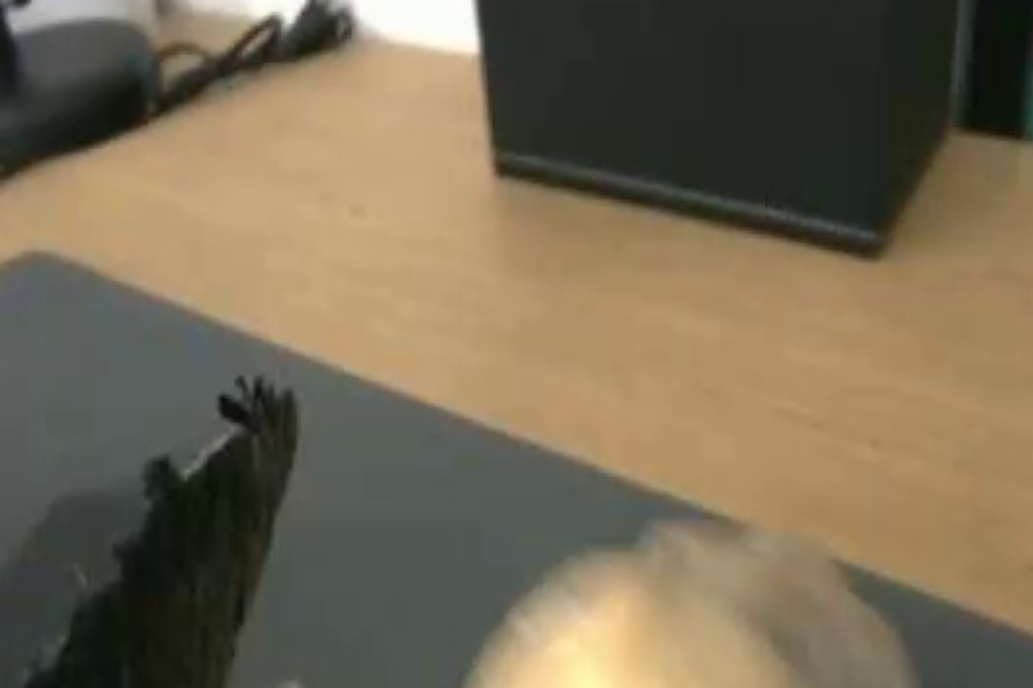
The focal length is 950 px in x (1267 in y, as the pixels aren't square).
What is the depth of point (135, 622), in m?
0.09
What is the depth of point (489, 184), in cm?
48.5
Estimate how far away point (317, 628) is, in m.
0.28
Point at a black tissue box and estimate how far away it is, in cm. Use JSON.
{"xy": [717, 63], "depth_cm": 40.9}
